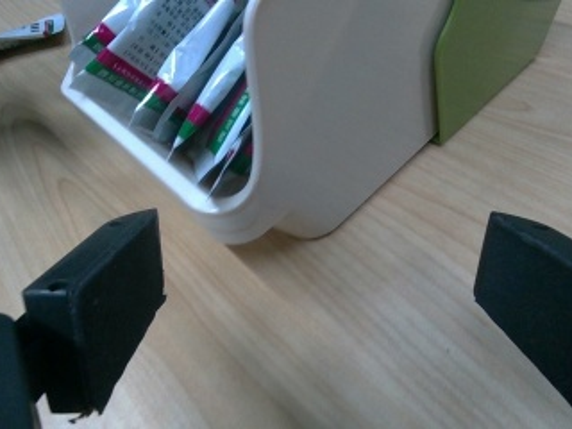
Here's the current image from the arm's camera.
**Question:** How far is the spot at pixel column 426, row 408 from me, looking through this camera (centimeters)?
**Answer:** 12.7 cm

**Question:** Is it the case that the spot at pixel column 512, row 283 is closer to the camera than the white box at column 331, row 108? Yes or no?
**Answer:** Yes

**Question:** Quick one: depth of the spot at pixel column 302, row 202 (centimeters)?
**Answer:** 14.1 cm

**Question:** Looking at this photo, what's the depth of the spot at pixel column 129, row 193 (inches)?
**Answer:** 8.1 in

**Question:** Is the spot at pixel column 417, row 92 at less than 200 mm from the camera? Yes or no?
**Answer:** Yes

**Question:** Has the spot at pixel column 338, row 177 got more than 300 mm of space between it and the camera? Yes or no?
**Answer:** No

